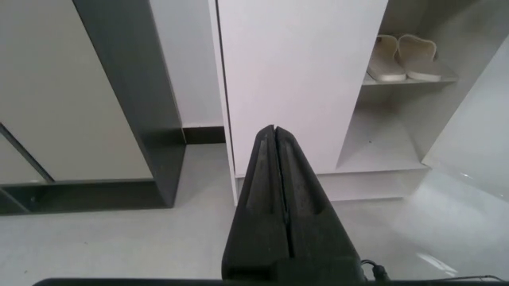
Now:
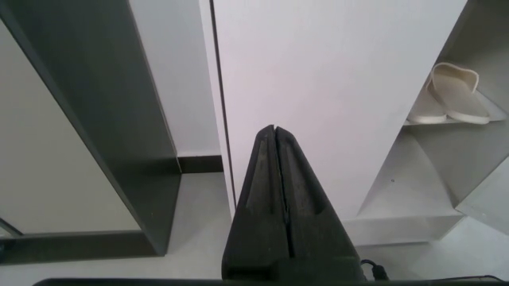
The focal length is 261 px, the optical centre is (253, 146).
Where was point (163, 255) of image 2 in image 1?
[171, 207]
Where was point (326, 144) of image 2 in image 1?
[304, 94]
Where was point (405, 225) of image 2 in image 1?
[381, 180]
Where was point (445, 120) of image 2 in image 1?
[405, 79]
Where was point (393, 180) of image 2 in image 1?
[370, 142]
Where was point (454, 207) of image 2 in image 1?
[420, 161]
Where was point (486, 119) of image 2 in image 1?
[438, 77]
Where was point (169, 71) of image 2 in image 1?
[177, 47]
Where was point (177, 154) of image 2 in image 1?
[183, 125]
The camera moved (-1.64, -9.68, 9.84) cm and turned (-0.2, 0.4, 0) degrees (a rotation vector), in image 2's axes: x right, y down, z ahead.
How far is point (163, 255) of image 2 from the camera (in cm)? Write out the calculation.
Match in image 1: (171, 207)
Lens distortion: small
Without the rotation = (171, 207) rotated by (0.2, -0.4, 0) degrees = (169, 206)
Shift in y = 206 - 255 = -49 px
Pixels from centre = 206 - 146 = 60 px
Depth = (focal length * move down - pixels from centre * move ahead) / shift = (261 * (-9.68) - 60 * 9.84) / (-49) = (-2526.48 - 590.4) / (-49) = -3116.88 / (-49) = 63.6 cm
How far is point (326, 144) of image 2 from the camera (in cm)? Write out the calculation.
Match in image 1: (304, 94)
Lens distortion: small
Without the rotation = (304, 94) rotated by (0.2, -0.4, 0) degrees = (302, 93)
Shift in y = 93 - 144 = -51 px
Pixels from centre = 93 - 146 = -53 px
Depth = (focal length * move down - pixels from centre * move ahead) / shift = (261 * (-9.68) - (-53) * 9.84) / (-51) = (-2526.48 - (-521.52)) / (-51) = -2004.96 / (-51) = 39.3 cm
